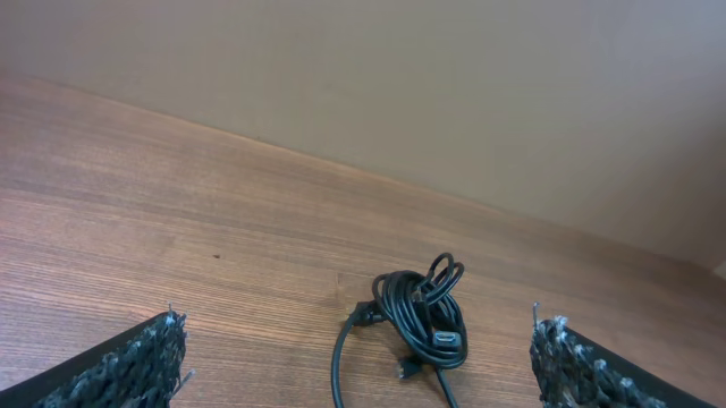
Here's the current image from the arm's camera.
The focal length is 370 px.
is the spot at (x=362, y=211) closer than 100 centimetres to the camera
yes

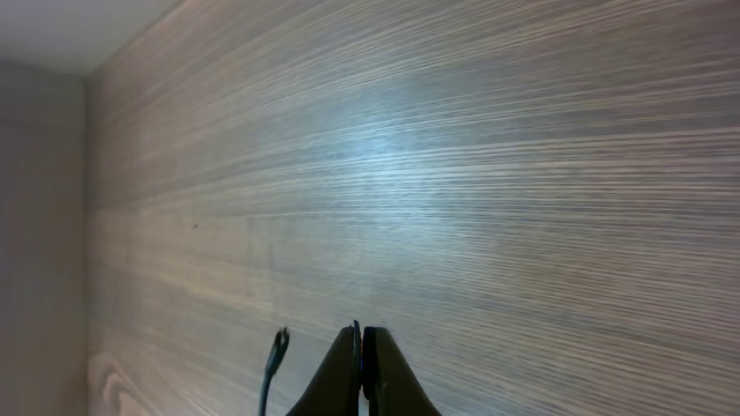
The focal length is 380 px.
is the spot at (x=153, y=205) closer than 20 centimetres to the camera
no

